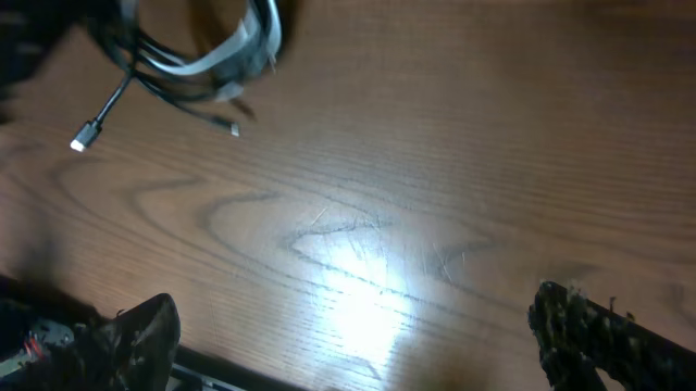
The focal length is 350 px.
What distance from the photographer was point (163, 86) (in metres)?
0.349

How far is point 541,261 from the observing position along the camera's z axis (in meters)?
0.283

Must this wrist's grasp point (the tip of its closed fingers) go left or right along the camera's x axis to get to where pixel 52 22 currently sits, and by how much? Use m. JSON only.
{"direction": "left", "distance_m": 0.172}

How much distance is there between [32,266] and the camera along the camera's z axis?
0.453 meters

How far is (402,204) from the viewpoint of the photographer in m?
0.306

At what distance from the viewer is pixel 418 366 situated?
328 millimetres

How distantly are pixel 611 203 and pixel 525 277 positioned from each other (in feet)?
0.277

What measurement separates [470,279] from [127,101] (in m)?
0.381

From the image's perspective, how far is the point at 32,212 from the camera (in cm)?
43.5

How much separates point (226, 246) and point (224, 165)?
0.083 m

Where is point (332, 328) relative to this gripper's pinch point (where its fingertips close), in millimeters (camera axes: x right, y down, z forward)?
(-12, 97, 251)

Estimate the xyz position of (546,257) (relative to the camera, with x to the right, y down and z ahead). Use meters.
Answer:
(0.162, 0.051, 0.281)

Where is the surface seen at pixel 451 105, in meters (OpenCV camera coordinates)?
(0.086, -0.070, 0.282)

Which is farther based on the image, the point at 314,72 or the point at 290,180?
the point at 290,180

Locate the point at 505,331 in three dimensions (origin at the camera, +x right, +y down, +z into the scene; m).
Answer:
(0.138, 0.118, 0.301)

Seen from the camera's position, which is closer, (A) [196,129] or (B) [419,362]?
(B) [419,362]

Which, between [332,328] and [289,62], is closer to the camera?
[289,62]

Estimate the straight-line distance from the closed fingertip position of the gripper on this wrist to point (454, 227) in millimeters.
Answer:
223

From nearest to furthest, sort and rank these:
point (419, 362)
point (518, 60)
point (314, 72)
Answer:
point (518, 60), point (314, 72), point (419, 362)

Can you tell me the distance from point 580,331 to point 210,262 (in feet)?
1.178

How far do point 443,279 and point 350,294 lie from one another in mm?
87

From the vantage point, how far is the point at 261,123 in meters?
0.329

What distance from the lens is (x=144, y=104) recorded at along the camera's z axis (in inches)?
14.20

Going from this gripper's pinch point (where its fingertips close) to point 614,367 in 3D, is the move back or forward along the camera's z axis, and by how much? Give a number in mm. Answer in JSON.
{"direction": "back", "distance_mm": 33}

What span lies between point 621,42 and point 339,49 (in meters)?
0.205

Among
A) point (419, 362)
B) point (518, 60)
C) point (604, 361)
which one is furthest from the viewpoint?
point (419, 362)

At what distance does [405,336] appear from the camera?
32.6cm
